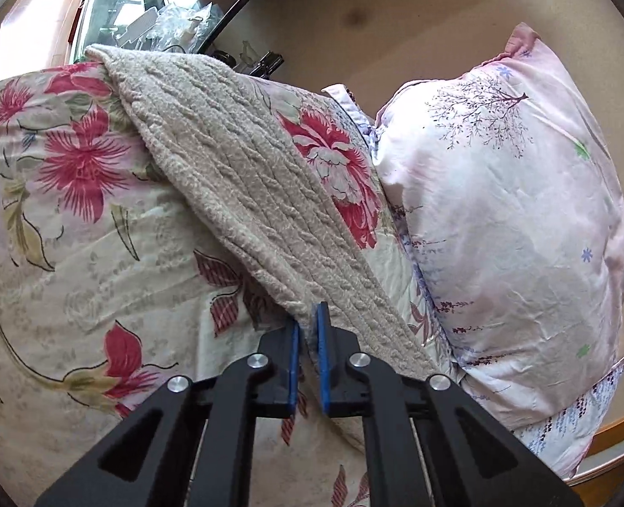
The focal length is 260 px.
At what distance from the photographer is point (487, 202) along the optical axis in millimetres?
195

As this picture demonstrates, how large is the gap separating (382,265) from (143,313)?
0.603 feet

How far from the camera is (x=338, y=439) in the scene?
0.410 ft

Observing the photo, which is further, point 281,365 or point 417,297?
point 417,297

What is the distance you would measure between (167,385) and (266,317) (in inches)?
2.46

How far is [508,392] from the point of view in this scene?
23.2 cm

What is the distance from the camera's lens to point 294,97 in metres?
0.192

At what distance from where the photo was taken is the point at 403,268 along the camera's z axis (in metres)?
0.237

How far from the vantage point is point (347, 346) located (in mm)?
93

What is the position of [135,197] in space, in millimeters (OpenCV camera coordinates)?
(-71, -22, 85)

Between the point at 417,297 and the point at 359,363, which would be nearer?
the point at 359,363

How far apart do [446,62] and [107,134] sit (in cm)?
51.8

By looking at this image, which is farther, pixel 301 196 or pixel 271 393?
pixel 301 196

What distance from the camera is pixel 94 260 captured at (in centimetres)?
6.7

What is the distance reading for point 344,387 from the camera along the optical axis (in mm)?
73

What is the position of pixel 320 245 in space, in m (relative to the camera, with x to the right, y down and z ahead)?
(0.005, -0.005, 0.154)

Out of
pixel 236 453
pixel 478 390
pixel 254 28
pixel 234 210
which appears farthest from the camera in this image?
pixel 254 28

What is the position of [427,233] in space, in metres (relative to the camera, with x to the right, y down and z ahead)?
(0.115, -0.019, 0.239)

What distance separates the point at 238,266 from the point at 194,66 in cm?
12.4

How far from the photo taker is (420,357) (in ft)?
0.688

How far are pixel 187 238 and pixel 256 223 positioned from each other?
3.5 centimetres

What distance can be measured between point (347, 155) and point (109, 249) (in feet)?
0.653

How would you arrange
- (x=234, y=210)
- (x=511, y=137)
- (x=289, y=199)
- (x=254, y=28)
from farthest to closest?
(x=254, y=28) → (x=511, y=137) → (x=289, y=199) → (x=234, y=210)
